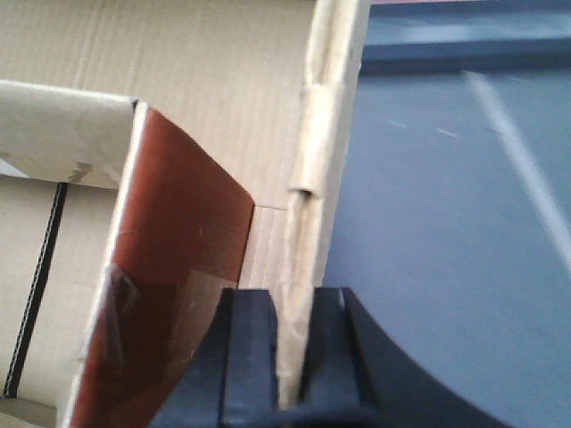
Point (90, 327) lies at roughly 11.8cm from the camera.
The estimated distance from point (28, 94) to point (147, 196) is 7.1cm.
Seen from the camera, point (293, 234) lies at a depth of 9.5cm.
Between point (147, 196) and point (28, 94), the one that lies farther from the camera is point (28, 94).
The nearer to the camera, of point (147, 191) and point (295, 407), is point (295, 407).
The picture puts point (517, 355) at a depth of 52.8cm.
